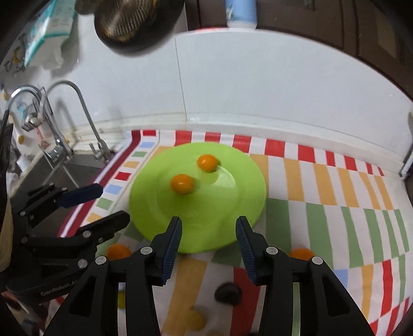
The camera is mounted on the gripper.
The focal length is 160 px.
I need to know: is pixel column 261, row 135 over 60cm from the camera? No.
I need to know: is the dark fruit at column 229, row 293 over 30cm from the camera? No.
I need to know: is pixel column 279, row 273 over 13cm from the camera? No.
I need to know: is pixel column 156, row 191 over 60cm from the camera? No.
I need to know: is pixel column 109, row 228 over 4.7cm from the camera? Yes.
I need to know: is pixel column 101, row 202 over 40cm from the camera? No.
